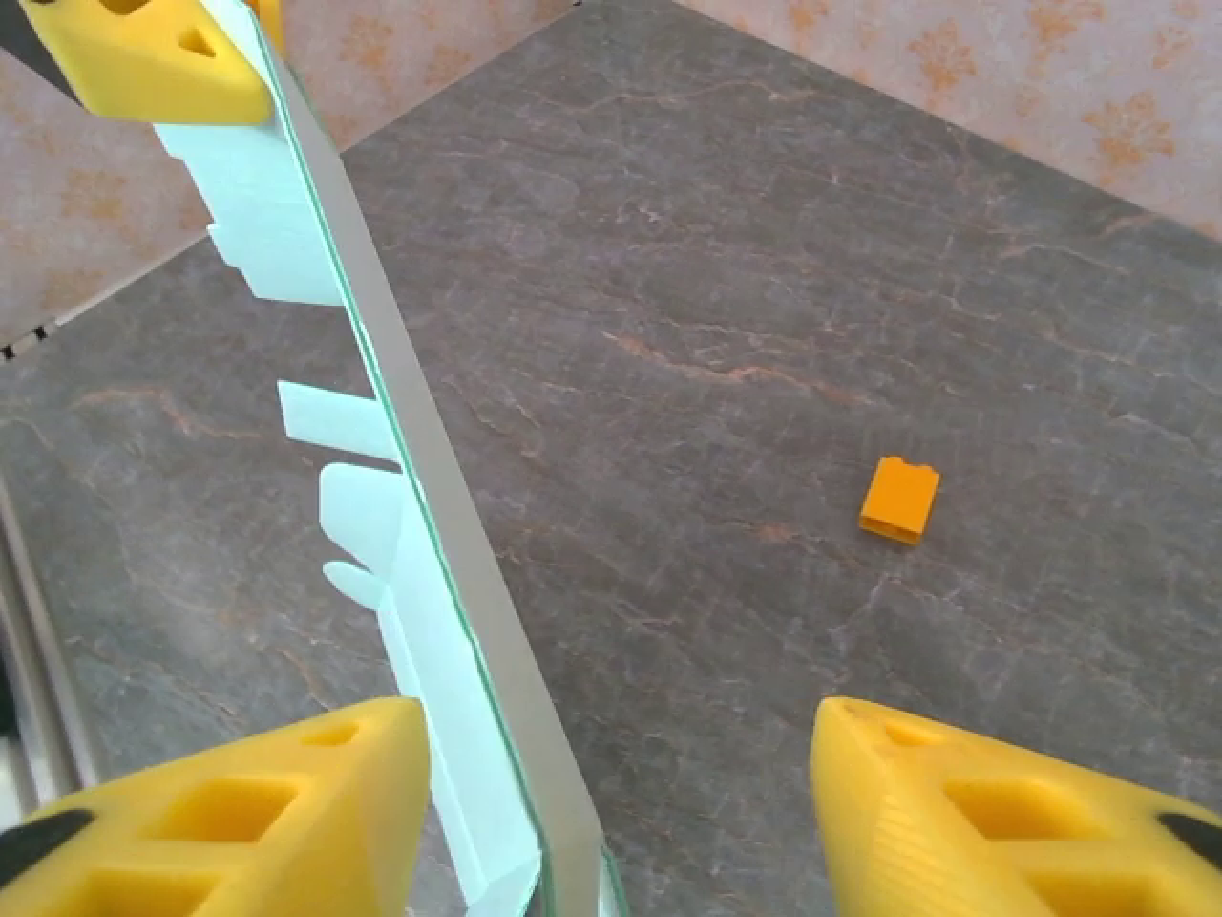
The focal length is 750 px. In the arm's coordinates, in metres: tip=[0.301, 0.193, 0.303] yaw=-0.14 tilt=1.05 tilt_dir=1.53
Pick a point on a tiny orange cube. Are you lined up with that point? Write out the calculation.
Tiny orange cube: at (898, 505)
Going straight down, the gripper lands at: (726, 882)
Offset right in the picture: about 0.105 m
Offset up in the picture: about 0.172 m
Picture right, in the arm's axes = (cos(yaw), sin(yaw)) = (cos(-0.14), sin(-0.14)) = (0.990, -0.140)
Picture up, in the arm's axes = (-sin(yaw), cos(yaw)) = (0.140, 0.990)
Move = offset right * picture right + offset up * picture up = 0.105 * (0.990, -0.140) + 0.172 * (0.140, 0.990) = (0.128, 0.156) m
New position = tip + move = (0.301, 0.193) + (0.128, 0.156) = (0.429, 0.349) m
Length of the move = sqrt(0.128^2 + 0.156^2) = 0.202 m
Lined up (within 0.02 m)? 0.202 >= 0.02, so no
